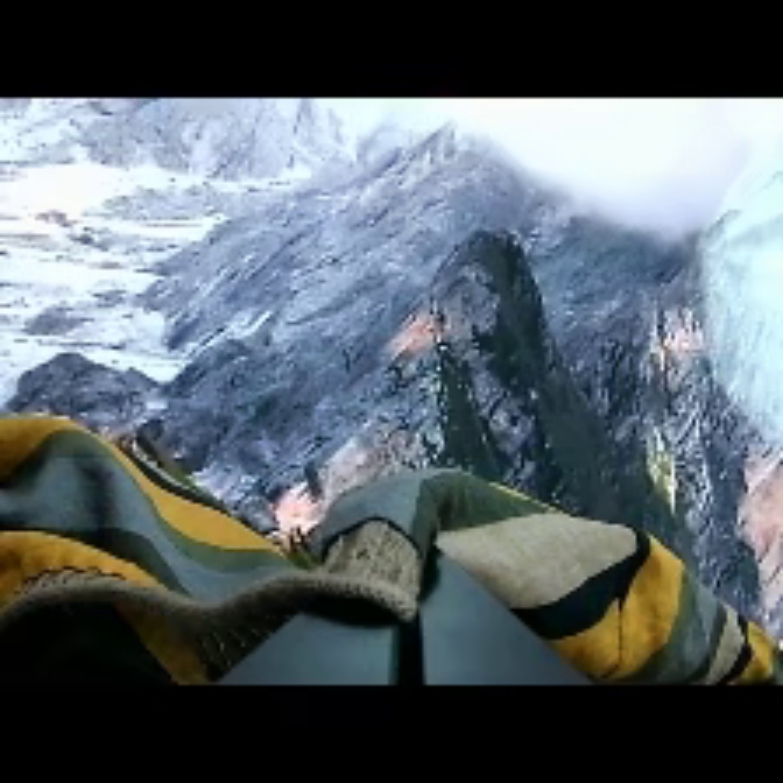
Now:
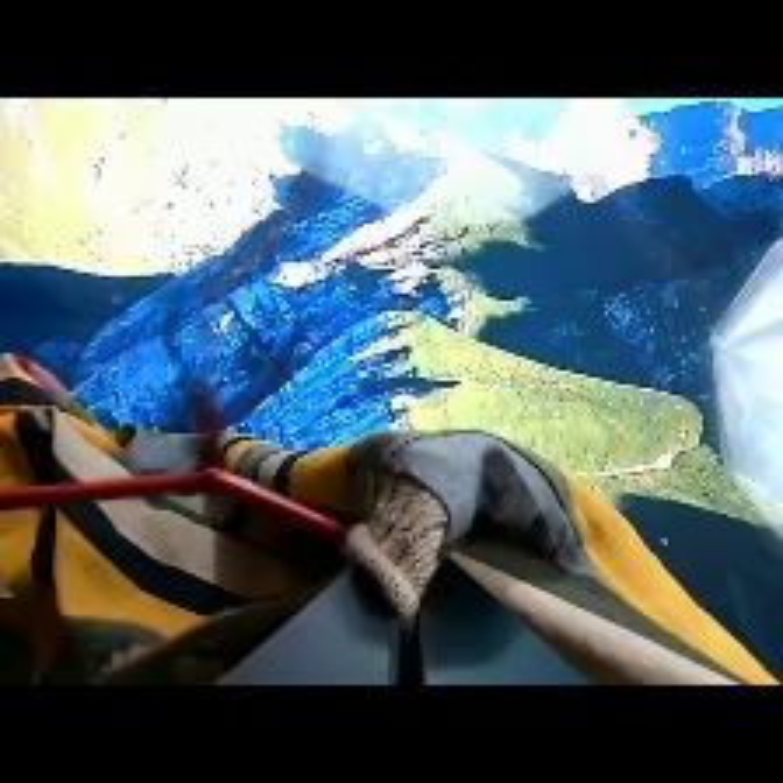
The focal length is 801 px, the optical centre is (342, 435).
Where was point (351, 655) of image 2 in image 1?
on the gripper
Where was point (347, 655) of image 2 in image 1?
on the gripper
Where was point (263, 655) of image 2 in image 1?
on the gripper
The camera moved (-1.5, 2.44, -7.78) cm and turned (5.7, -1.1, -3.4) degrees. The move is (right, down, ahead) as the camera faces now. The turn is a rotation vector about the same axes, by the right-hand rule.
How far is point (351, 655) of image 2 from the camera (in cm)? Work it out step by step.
Match in image 1: it moves with the camera, so can't triangulate
Estimated depth ≈ 11.0 cm
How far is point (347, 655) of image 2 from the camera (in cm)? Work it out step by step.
Match in image 1: it moves with the camera, so can't triangulate
Estimated depth ≈ 11.0 cm
